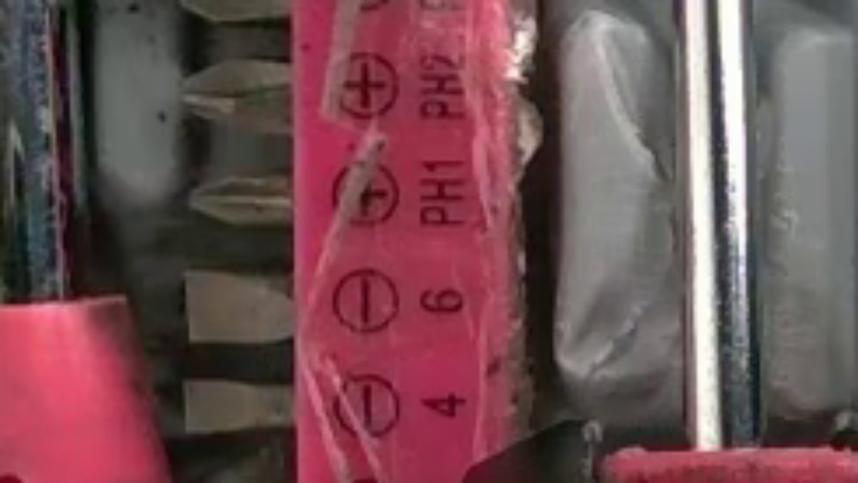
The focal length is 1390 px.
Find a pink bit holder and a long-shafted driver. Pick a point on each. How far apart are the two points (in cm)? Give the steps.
Pink bit holder: pixel (411, 218), depth ≈ 9.9 cm
Long-shafted driver: pixel (702, 47), depth ≈ 10.2 cm
Difference in the image plane ≈ 2.5 cm
Depth difference = 10.2 - 9.9 = 0.3 cm
Total distance = √(difference in the image plane² + depth difference²) = √(2.5² + 0.3²) = 2.5 cm
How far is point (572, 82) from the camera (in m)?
0.105
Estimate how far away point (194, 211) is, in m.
0.102
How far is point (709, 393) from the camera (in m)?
0.102
